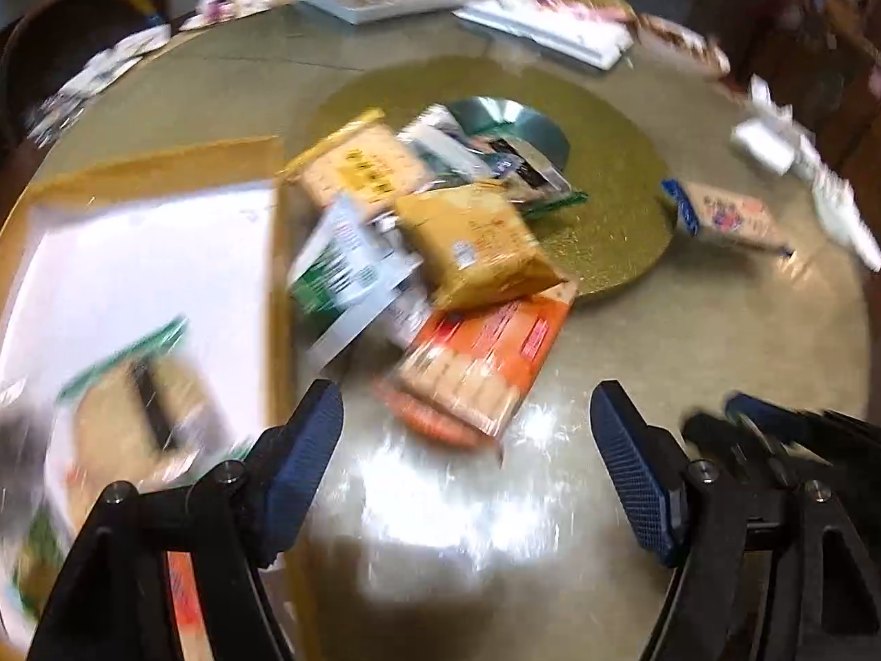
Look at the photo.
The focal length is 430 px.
If a vertical line is drawn on the image halfway between the orange cracker pack and the green-and-white packet @ 348,269, is the green-and-white packet @ 348,269 to its right or left?
left
To keep a tool well away from the orange cracker pack, on which side of the green-and-white packet @ 348,269 should it wait, right or left in the image?
left
